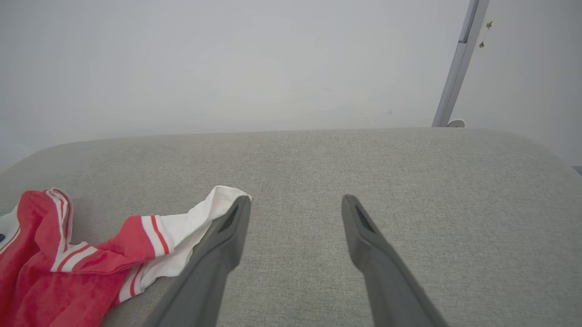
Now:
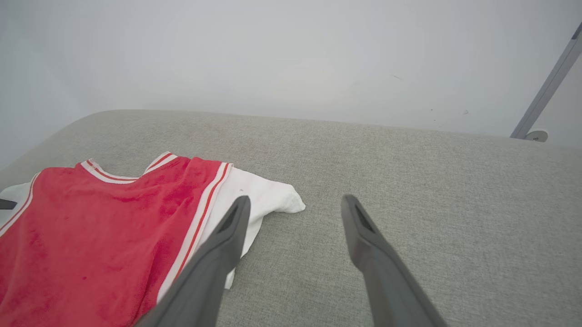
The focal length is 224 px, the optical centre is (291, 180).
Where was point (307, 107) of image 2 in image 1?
[258, 121]
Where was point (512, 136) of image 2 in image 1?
[434, 126]
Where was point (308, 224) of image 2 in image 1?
[254, 214]
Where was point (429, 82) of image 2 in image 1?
[356, 90]
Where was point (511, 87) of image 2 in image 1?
[422, 86]
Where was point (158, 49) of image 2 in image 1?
[107, 80]
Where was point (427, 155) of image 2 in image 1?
[352, 147]
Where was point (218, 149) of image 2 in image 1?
[171, 164]
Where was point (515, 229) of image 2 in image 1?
[418, 193]
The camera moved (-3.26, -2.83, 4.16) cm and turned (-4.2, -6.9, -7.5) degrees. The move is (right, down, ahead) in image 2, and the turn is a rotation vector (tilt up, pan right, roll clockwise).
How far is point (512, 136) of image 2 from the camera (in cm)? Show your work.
Same point in image 1: (434, 126)
Lens distortion: too large to triangulate
Estimated depth ≈ 46.0 cm
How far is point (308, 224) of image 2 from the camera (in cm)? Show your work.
Same point in image 1: (254, 214)
Lens distortion: small
Without the rotation = (254, 214) rotated by (4.2, 6.9, 7.5) degrees = (278, 194)
Parallax in x = 278 - 308 = -30 px
Pixels from centre = 278 - 291 = -13 px
Depth = (focal length · move right - pixels from centre · move ahead) / parallax = (224 · (-3.26) - (-13) · 4.16) / (-30) = (-730.24 - (-54.08)) / (-30) = -676.16 / (-30) = 22.5 cm
